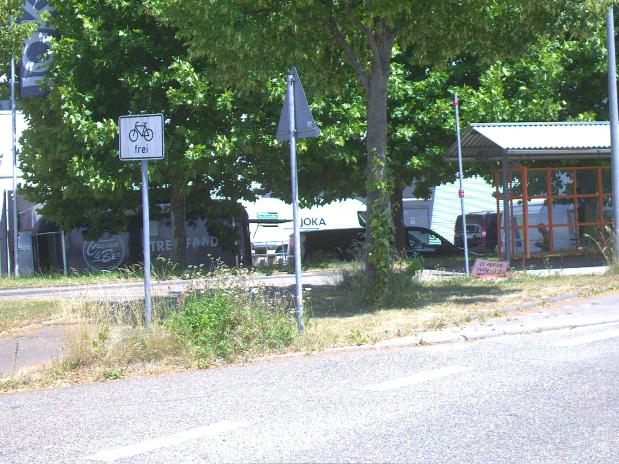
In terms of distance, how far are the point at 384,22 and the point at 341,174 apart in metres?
13.2

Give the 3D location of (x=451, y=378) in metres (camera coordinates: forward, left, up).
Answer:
(11.04, -1.18, -1.21)

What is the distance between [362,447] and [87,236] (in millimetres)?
22555

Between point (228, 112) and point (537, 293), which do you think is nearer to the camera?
point (537, 293)

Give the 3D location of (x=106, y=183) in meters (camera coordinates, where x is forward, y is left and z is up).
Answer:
(24.70, 3.78, 0.90)

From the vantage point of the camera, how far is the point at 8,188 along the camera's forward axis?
51.6 m

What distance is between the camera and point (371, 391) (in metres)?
10.4

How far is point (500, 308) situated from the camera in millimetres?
16223

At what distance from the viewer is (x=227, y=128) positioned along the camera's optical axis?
2594 centimetres

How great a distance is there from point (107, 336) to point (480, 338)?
3.66 m

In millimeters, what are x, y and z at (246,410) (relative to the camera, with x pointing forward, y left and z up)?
(9669, 457, -1294)

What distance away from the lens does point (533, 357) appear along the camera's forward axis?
12142 mm

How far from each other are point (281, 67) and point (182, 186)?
48.5 ft

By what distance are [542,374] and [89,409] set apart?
372 cm

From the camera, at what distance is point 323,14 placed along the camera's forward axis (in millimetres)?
16824

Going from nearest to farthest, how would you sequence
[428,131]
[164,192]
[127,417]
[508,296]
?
[127,417] → [508,296] → [428,131] → [164,192]

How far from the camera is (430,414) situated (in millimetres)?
9390

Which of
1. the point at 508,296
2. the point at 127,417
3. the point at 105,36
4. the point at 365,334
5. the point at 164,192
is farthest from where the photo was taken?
the point at 164,192

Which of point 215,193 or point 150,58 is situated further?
point 215,193

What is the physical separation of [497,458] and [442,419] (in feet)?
4.47

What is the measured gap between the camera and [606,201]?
31584 mm

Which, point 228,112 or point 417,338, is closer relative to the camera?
point 417,338

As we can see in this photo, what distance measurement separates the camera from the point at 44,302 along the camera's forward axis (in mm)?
20373
